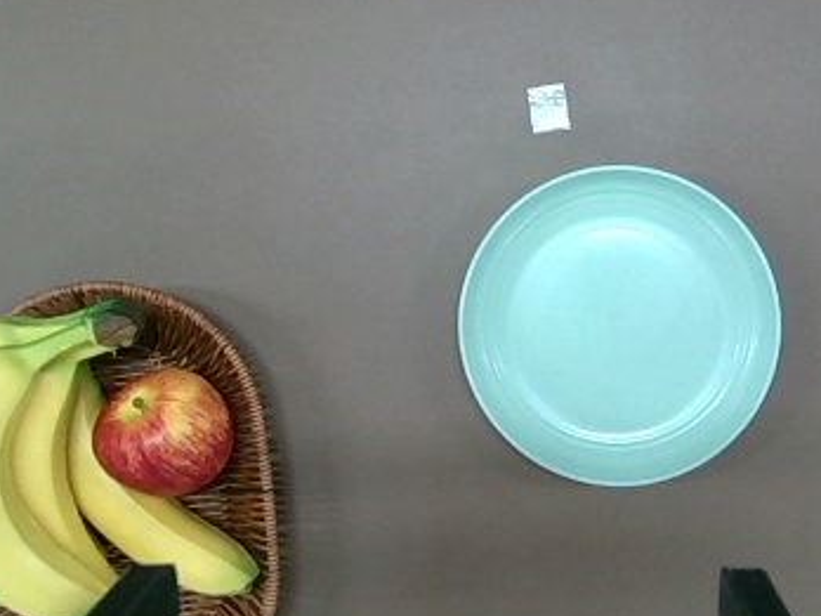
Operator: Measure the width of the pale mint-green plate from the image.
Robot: Just about 197 mm.
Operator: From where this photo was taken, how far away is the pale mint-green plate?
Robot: Looks like 580 mm.
